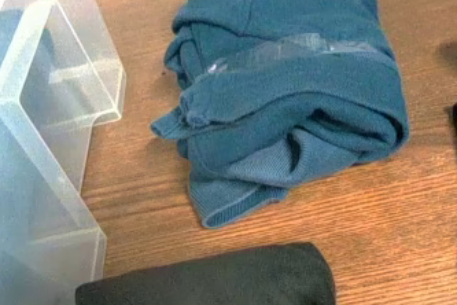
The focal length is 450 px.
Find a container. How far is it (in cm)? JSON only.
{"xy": [4, 261], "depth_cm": 18.3}
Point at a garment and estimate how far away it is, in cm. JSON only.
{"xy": [287, 114], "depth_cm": 22.3}
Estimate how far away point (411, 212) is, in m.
0.237
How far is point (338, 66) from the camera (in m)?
0.234
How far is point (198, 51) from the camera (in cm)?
27.3
